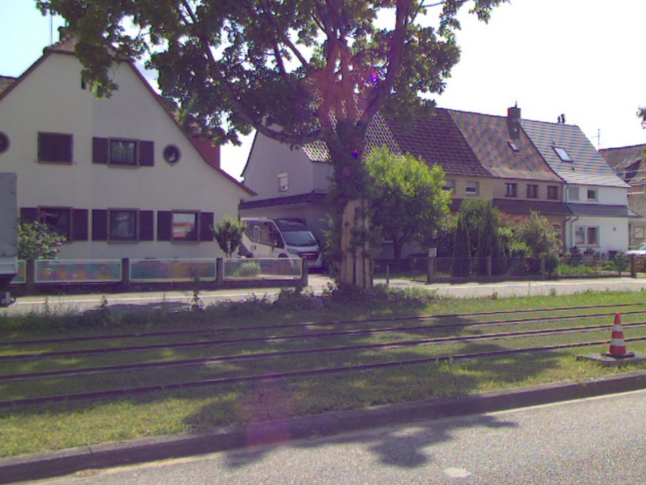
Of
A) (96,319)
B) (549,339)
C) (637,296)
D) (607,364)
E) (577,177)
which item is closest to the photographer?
(607,364)

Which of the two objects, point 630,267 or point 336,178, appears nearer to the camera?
point 336,178

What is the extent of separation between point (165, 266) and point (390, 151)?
530 inches

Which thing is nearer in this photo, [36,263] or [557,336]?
[557,336]

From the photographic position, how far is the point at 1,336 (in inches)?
428

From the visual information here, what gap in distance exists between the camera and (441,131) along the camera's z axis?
1784 inches

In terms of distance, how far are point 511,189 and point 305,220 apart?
50.4ft

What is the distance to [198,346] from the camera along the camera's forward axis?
10.1 meters

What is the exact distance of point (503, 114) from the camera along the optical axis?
50290mm

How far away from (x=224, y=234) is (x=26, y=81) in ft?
30.7

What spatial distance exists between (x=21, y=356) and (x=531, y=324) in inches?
331

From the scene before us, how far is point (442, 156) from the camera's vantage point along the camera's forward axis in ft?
142

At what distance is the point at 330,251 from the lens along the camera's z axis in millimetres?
17838

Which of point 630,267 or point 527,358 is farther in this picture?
point 630,267

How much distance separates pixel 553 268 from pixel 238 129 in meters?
17.3

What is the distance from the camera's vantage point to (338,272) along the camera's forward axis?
18.0 m

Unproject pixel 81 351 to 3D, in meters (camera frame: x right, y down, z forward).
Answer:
(-3.33, 1.44, 9.79)

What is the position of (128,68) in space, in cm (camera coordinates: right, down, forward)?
(-789, -681, 2858)

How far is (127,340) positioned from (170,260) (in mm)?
17445

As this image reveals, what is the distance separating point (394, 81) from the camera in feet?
62.9

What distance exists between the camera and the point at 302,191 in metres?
37.6

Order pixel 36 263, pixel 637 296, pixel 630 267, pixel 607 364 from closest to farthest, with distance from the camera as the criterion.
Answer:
pixel 607 364, pixel 637 296, pixel 36 263, pixel 630 267

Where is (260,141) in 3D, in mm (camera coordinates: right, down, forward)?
(-3838, -5985, 42984)
